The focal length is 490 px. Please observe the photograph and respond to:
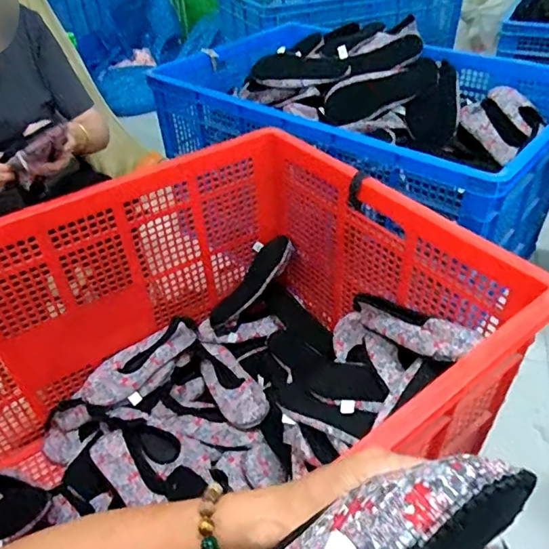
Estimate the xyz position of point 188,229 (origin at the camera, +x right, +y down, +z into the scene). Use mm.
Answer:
(-183, -96, 1029)

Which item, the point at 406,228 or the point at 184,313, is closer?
the point at 406,228

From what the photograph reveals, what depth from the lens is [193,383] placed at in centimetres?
107.5

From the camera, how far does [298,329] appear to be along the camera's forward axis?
116.5cm

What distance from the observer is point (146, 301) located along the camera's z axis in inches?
41.35

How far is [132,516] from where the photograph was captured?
32.7 cm

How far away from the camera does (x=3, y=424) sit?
986 millimetres

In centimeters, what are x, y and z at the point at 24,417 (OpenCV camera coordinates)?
(-52.0, 29.7, 100.7)

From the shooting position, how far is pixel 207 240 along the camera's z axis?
107.5cm

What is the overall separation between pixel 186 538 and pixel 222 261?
0.844 metres

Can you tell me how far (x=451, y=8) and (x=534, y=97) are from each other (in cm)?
126.9

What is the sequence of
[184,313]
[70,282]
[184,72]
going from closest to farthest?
[70,282] → [184,313] → [184,72]

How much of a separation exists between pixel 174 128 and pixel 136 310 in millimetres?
574

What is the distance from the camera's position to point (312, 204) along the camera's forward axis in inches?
44.66

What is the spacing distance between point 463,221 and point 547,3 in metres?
1.673

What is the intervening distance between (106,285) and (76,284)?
0.058 m

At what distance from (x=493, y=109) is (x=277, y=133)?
2.208 feet

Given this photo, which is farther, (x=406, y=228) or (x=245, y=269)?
(x=245, y=269)

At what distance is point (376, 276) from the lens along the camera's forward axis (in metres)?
0.944

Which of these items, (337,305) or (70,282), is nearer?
(70,282)

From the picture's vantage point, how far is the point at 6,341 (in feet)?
2.978

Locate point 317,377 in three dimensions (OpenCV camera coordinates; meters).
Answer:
(0.090, 0.215, 1.015)

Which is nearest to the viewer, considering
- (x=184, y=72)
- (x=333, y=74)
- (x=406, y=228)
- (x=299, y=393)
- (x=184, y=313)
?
(x=406, y=228)
